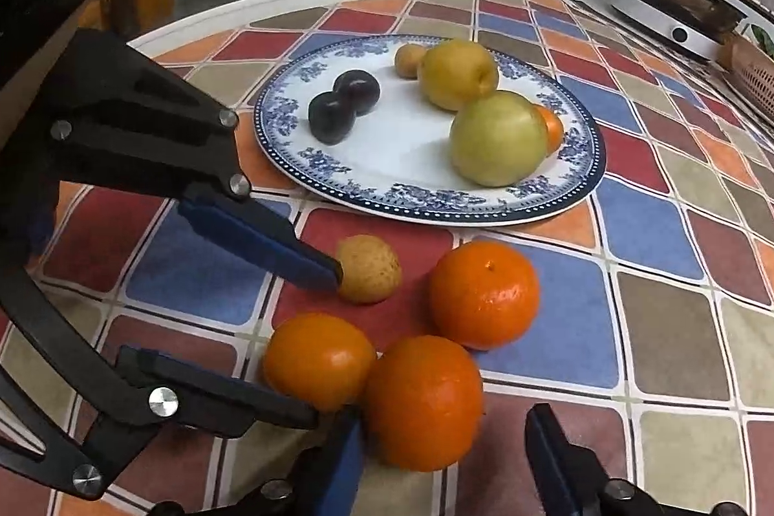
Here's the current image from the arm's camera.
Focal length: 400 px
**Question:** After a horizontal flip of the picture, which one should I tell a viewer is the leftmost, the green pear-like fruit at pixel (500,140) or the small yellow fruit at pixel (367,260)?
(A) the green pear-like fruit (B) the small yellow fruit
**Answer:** A

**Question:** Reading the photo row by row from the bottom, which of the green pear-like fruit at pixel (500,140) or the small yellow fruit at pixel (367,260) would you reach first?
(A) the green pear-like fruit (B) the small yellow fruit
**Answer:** B

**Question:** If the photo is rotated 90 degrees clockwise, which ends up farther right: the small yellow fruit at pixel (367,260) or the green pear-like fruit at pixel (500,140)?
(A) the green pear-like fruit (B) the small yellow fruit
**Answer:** A

